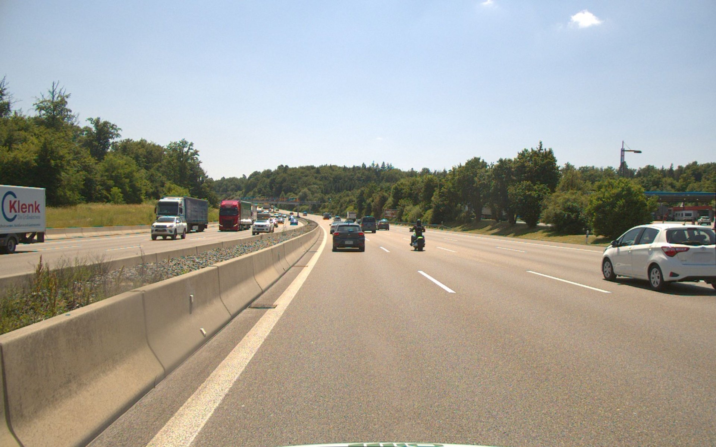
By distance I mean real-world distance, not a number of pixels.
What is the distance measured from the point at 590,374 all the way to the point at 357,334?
3280mm

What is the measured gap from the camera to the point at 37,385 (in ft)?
12.4

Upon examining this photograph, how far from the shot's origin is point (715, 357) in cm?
687

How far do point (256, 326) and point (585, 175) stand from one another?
6865 centimetres

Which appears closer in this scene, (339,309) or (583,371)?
(583,371)

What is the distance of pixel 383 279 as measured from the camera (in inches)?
655

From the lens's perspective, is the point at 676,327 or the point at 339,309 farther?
the point at 339,309

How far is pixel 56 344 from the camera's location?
13.5 ft

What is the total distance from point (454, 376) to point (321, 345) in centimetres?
220

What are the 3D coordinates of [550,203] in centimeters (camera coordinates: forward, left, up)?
(6641, -2064, 173)

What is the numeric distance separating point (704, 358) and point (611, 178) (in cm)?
5331

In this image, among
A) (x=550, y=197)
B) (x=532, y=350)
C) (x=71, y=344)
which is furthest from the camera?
(x=550, y=197)

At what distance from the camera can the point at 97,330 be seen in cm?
469

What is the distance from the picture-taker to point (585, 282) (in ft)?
51.0

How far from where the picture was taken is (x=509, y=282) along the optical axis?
608 inches

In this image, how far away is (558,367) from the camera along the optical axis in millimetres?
6508

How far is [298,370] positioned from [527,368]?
2.43 m

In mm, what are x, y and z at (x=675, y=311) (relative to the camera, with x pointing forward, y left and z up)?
(10442, -5413, -1525)

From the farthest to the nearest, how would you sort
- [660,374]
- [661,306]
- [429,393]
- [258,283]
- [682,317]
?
[258,283] → [661,306] → [682,317] → [660,374] → [429,393]

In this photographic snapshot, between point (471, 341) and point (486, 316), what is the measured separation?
2178 mm

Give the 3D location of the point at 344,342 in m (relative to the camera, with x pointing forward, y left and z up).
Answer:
(7.80, 0.26, -1.52)

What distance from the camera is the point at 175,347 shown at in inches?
252
